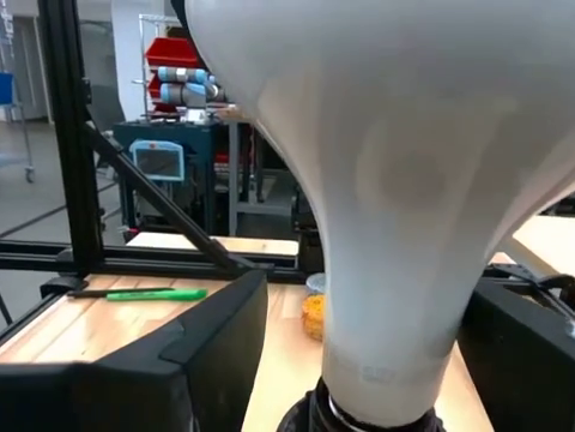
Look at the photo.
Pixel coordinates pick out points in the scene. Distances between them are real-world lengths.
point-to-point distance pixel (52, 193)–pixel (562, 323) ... 163 inches
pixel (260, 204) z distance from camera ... 105 inches
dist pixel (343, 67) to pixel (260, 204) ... 103 inches
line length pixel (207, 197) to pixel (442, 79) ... 96 inches
